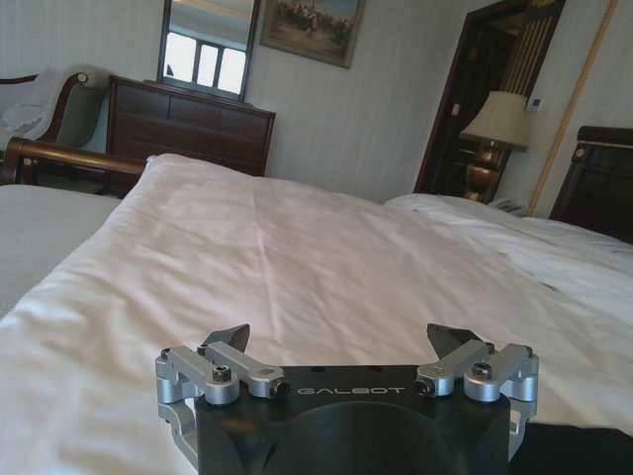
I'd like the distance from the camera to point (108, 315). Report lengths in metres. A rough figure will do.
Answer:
0.44
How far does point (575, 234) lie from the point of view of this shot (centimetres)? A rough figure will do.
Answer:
172
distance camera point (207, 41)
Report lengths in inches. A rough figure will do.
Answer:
121
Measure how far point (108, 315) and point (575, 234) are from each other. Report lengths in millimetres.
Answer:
1885
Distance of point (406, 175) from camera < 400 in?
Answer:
yep
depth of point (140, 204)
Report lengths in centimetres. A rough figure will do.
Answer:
88
